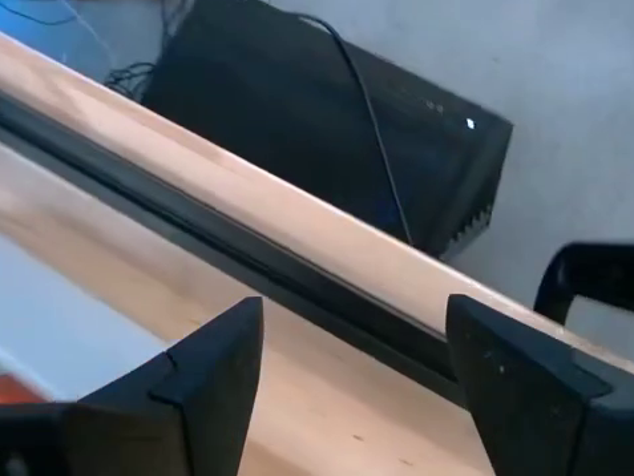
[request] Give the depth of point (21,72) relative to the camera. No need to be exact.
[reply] ~21 cm
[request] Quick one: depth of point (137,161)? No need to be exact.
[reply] ~20 cm
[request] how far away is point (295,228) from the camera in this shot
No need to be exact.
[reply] ~18 cm
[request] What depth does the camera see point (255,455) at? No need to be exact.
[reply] ~20 cm
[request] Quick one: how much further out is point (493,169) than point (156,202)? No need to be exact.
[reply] ~35 cm
